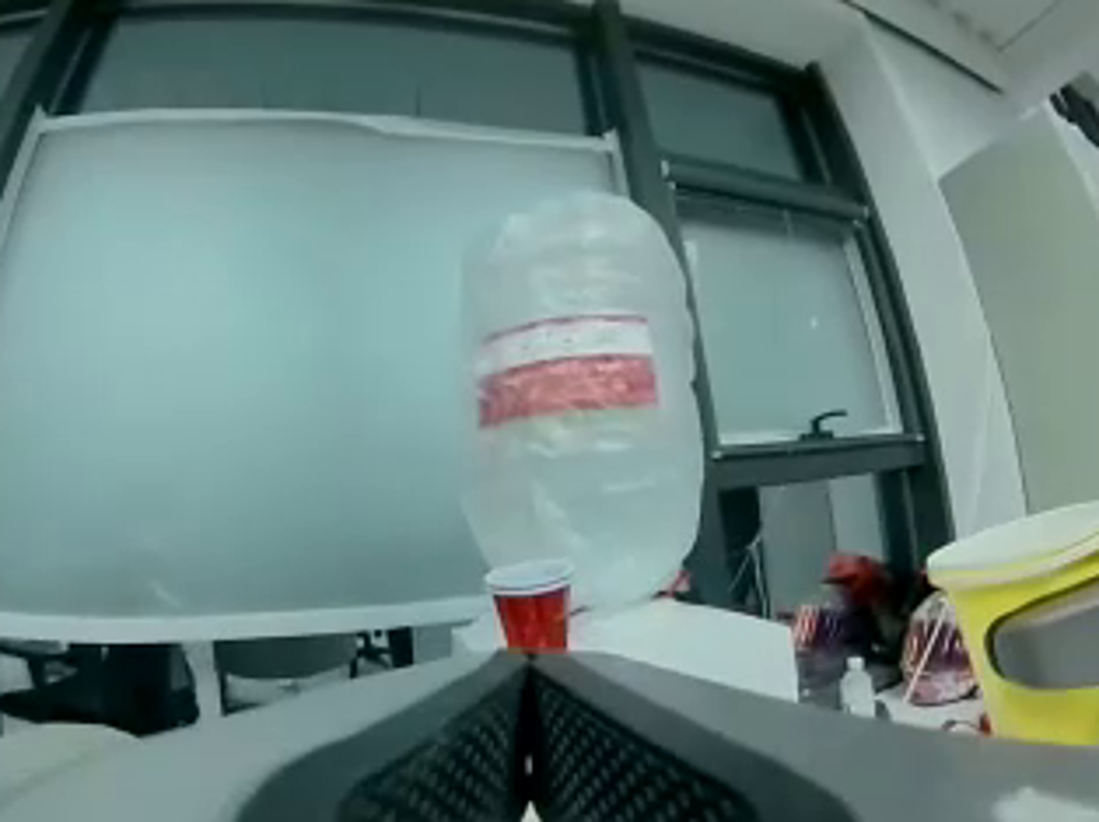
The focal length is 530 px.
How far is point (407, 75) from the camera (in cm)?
145.7
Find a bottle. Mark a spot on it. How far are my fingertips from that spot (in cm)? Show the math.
Where the fingertips would meet: pixel (548, 640), depth ≈ 11.0 cm
Bottle: pixel (582, 327), depth ≈ 52.2 cm
Forward = object depth - fingertip depth = 52.2 - 11.0 = 41.2 cm
Right of the fingertips ≈ 6.3 cm
Down from the fingertips ≈ -12.4 cm
Total distance = √(forward² + right² + down²) = √(41.2² + 6.3² + (-12.4)²) = 43.5 cm
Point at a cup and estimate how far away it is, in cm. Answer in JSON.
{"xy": [526, 592], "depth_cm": 39.5}
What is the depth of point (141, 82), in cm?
124.7
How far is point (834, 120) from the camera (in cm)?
168.0
